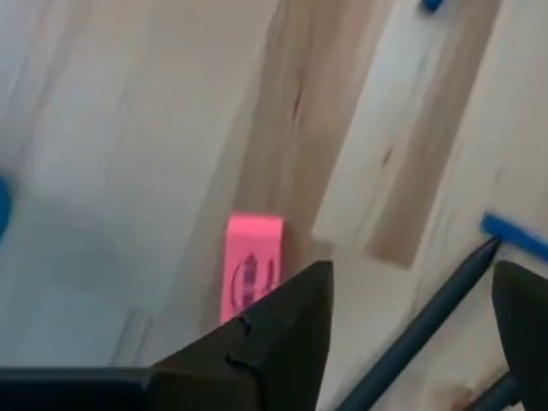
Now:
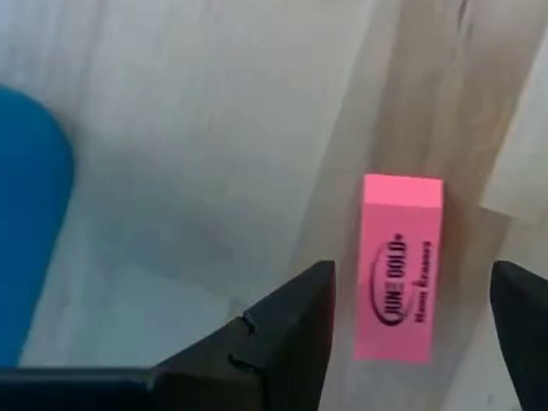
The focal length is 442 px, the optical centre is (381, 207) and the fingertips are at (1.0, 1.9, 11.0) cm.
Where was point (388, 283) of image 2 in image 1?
[244, 290]
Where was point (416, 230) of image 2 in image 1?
[264, 252]
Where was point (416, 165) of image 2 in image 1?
[266, 209]
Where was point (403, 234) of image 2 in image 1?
[255, 255]
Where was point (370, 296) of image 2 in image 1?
[231, 299]
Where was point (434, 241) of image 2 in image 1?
[276, 260]
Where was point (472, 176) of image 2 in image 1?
[304, 217]
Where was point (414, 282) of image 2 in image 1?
[262, 289]
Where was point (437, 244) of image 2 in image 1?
[278, 262]
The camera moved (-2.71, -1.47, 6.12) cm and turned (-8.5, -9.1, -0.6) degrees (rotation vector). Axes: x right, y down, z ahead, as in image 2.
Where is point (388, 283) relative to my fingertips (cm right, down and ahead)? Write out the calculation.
Same point in image 1: (244, 290)
Lens distortion: small
With the camera's turn undone = (244, 290) rotated by (8.5, 9.1, 0.6) degrees = (319, 221)
Shift in x = 319 − 388 = -69 px
Pixels from centre = 319 − 381 = -62 px
Depth = (focal length × move right − pixels from centre × move ahead) / shift = (442 × (-2.71) − (-62) × 6.12) / (-69) = (-1197.82 − (-379.44)) / (-69) = -818.38 / (-69) = 11.9 cm
Right of the camera = (x − centre x) × depth / focal length = (388 − 381) × 11.9 / 442 = 0.2 cm
Down from the camera = (y − centre y) × depth / focal length = (283 − 207) × 11.9 / 442 = 2.0 cm
Offset = (right, down, depth) − fingertips = (0.2, 2.0, 11.9) − (1.0, 1.9, 11.0) = (-0.8, 0.1, 0.9) cm
If I closed now, would that point be between the fingertips? maybe
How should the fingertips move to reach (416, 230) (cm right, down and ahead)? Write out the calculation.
Same point in image 1: (264, 252)
Lens distortion: small
With the camera's turn undone = (264, 252) rotated by (8.5, 9.1, 0.6) degrees = (337, 185)
Shift in x = 337 − 416 = -79 px
Pixels from centre = 337 − 381 = -44 px
Depth = (focal length × move right − pixels from centre × move ahead) / shift = (442 × (-2.71) − (-44) × 6.12) / (-79) = (-1197.82 − (-269.28)) / (-79) = -928.54 / (-79) = 11.8 cm
Right of the camera = (x − centre x) × depth / focal length = (416 − 381) × 11.8 / 442 = 0.9 cm
Down from the camera = (y − centre y) × depth / focal length = (230 − 207) × 11.8 / 442 = 0.6 cm
Offset = (right, down, depth) − fingertips = (0.9, 0.6, 11.8) − (1.0, 1.9, 11.0) = (-0.1, -1.3, 0.8) cm
If I closed now, would that point be between the fingertips? maybe
